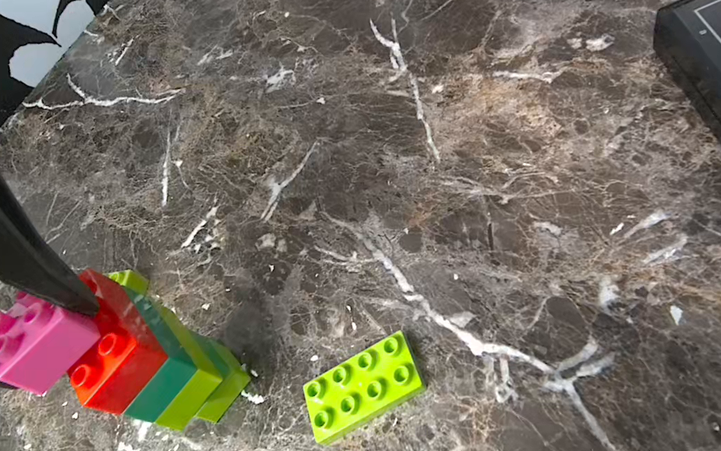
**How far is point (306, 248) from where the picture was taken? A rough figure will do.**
Somewhere near 13 inches.

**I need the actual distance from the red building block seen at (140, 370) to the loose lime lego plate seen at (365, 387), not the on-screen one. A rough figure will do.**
Close to 4 inches.

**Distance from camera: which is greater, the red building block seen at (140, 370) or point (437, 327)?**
Farther: point (437, 327)

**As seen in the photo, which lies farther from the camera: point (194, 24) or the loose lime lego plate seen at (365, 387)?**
The farther one is point (194, 24).

